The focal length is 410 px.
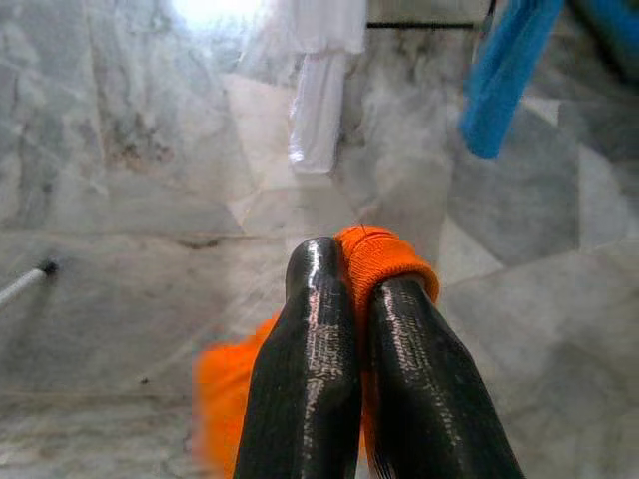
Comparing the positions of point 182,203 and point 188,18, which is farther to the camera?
point 188,18

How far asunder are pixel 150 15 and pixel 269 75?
1.317 feet

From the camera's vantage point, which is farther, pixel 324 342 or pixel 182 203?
pixel 182 203

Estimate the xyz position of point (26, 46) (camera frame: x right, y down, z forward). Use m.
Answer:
(-0.744, -0.489, 1.001)

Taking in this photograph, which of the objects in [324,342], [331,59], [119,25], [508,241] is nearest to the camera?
[324,342]

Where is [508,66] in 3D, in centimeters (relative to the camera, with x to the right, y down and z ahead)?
(34.7, -32.6, 74.6)

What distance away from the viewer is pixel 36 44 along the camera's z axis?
100.8cm

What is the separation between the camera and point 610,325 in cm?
81.8

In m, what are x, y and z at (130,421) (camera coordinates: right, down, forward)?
(-0.305, 0.287, 0.633)

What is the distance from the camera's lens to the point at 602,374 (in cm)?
79.3

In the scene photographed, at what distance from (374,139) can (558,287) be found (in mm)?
510

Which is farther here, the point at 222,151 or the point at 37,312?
the point at 222,151

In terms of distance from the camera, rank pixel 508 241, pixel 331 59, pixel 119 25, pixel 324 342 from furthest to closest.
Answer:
1. pixel 119 25
2. pixel 508 241
3. pixel 331 59
4. pixel 324 342

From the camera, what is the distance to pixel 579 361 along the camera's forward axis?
0.793 m

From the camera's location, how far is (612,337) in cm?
81.2

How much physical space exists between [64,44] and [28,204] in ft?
1.572

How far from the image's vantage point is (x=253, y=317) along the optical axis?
2.415ft

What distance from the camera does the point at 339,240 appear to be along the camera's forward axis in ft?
0.300

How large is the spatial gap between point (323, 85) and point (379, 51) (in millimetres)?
465

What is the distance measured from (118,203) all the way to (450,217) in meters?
0.697

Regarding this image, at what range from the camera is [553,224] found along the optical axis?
881 millimetres

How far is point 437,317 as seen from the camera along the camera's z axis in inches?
2.65

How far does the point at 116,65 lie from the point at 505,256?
1026 millimetres
